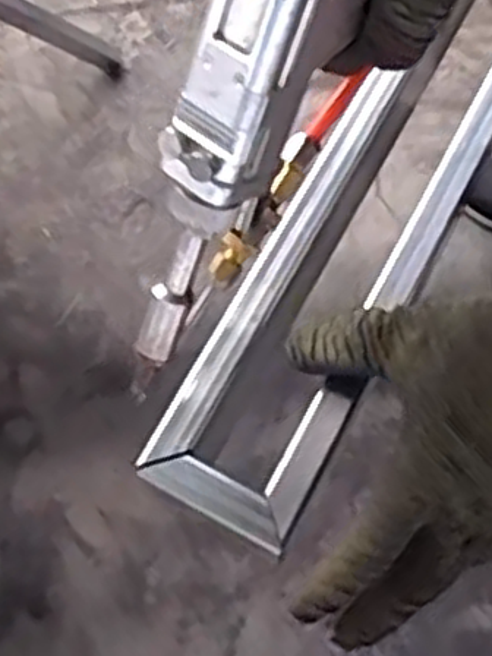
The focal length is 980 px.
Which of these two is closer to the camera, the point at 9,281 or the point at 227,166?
the point at 227,166

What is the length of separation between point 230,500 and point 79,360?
2.948 feet

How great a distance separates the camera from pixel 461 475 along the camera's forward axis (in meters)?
0.42

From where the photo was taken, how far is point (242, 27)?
1.065 feet

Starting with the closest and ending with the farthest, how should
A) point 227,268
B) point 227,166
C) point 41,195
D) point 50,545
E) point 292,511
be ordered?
point 227,166
point 227,268
point 292,511
point 50,545
point 41,195

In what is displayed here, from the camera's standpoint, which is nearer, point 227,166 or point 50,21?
point 227,166

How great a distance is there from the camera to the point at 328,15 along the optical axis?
0.33 meters

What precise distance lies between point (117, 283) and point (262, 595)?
1.429 ft

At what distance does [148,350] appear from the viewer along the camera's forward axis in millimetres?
412

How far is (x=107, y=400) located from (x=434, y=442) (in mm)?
956

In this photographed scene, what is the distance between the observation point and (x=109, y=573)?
1273mm

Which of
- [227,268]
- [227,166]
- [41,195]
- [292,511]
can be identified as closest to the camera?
[227,166]

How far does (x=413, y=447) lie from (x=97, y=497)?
36.73 inches

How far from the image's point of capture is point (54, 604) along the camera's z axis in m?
1.26

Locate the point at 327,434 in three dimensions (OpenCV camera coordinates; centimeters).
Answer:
(3.9, 5.1, 47.6)

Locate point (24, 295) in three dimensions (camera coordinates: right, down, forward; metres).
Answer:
(-0.308, -0.047, 1.370)

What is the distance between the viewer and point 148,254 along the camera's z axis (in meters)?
1.33

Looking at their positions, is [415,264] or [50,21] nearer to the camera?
[415,264]

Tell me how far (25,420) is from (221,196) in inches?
40.16

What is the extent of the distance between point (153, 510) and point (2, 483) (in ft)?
0.66

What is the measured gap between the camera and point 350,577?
0.44 m

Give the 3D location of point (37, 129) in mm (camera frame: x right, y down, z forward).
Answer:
(-313, -298, 1460)

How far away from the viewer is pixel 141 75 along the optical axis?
4.715 ft
